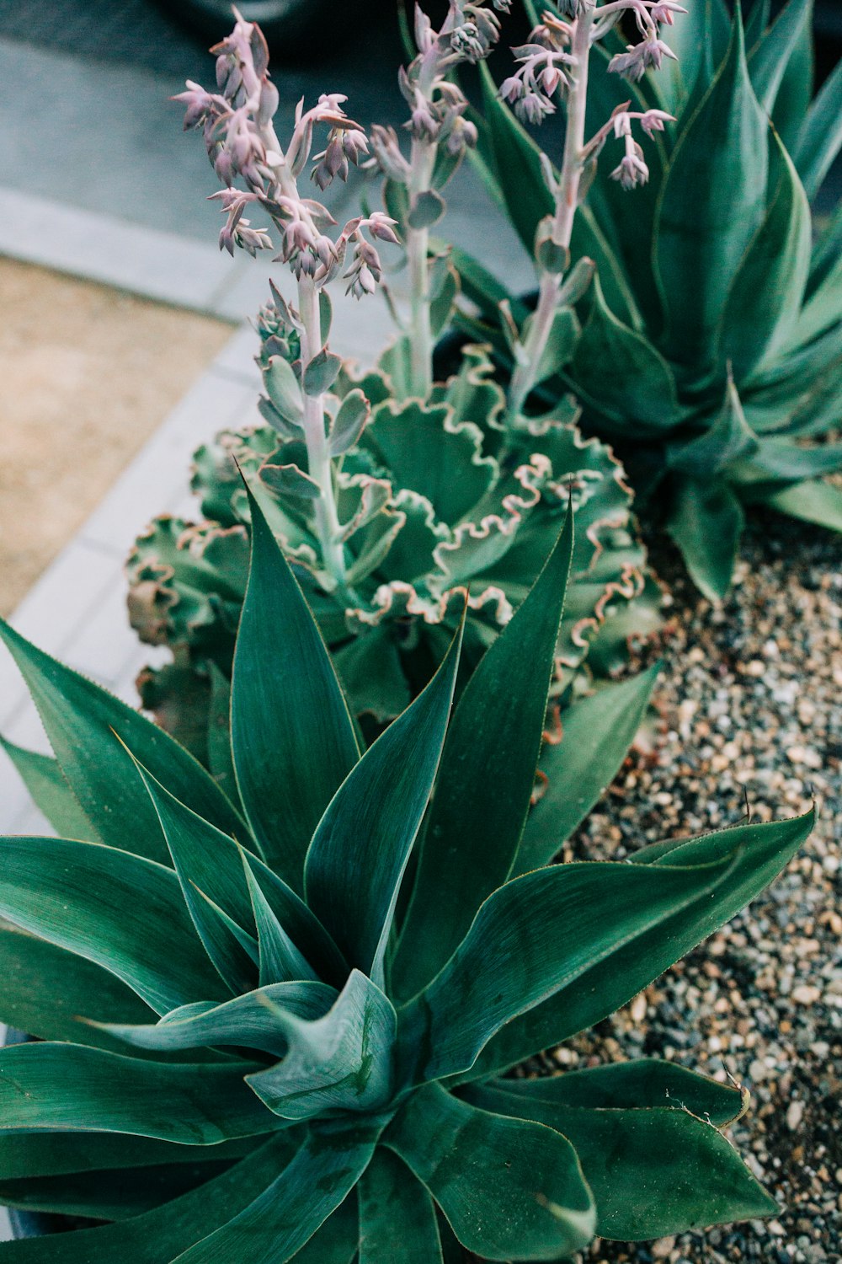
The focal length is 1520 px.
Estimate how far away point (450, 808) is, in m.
1.33
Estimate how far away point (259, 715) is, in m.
1.28
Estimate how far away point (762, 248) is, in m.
1.53
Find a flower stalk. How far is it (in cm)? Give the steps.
Location: (298, 242)
Endpoints: (253, 24), (343, 591)
Span in pixels = sqrt((343 - 253)**2 + (591 - 24)**2) = 574 px
Physical span ~ 40.0 cm
Distance from the camera = focal length * physical span / span in pixels = 1520 * 40.0 / 574 = 105.9 cm
